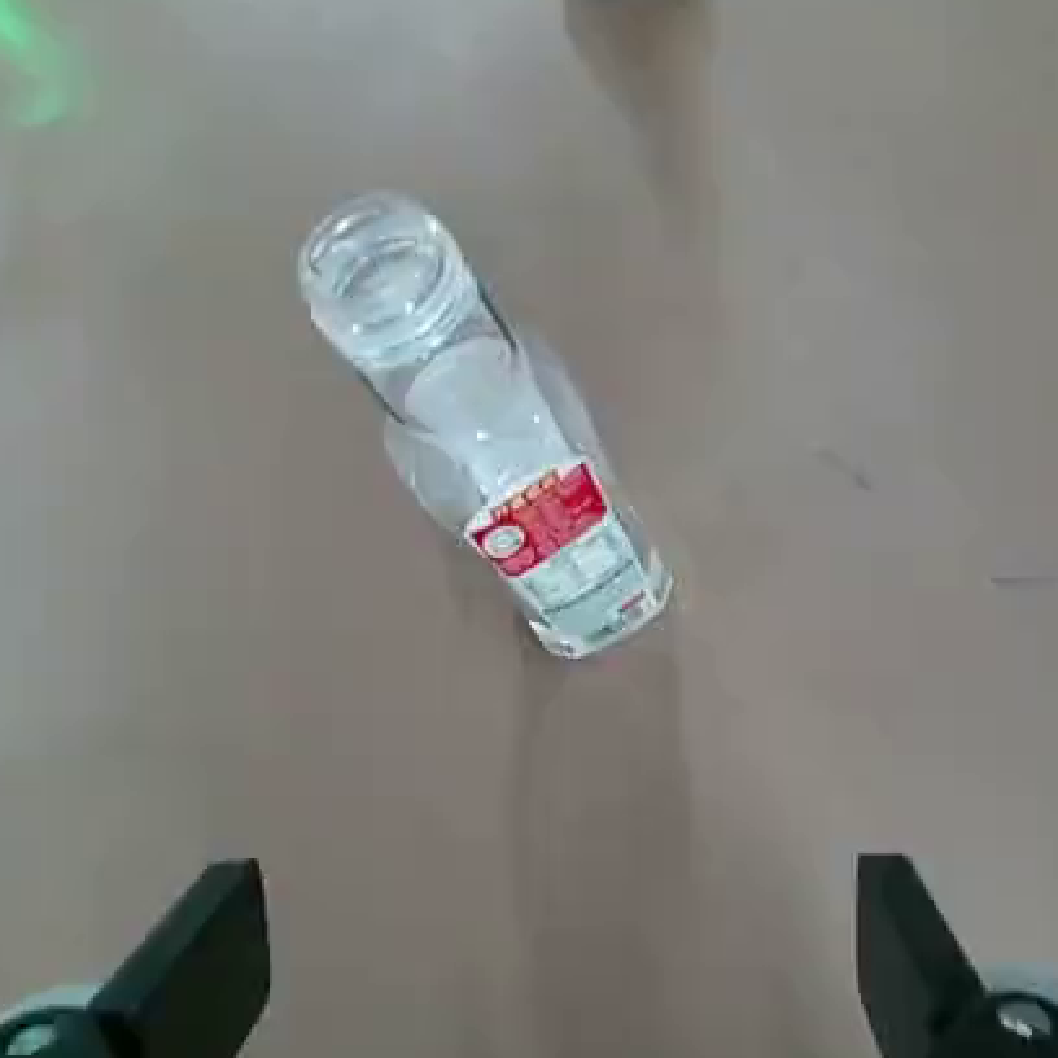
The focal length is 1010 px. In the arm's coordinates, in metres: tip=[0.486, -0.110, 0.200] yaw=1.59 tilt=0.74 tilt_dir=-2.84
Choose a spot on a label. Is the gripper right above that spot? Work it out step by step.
Label: at (551, 538)
Spot straight below the gripper: (758, 1020)
Gap right in the image ≈ -0.043 m
Gap up in the image ≈ 0.128 m
Image right, in the arm's axes = (cos(yaw), sin(yaw)) = (cos(1.59), sin(1.59)) = (-0.019, 1.000)
Image up, in the arm's axes = (-sin(yaw), cos(yaw)) = (-1.000, -0.019)
Move = gap right × image right + gap up × image up = -0.043 × (-0.019, 1.000) + 0.128 × (-1.000, -0.019) = (-0.127, -0.045) m
Goal = tip + move = (0.486, -0.110) + (-0.127, -0.045) = (0.359, -0.155) m
Length of the move = √((-0.127)² + (-0.045)²) = 0.135 m
Lined up (within 0.02 m)? 0.135 ≥ 0.02, so no
